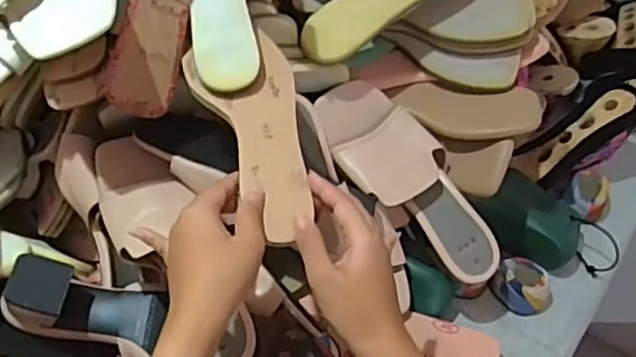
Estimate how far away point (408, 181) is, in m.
0.63
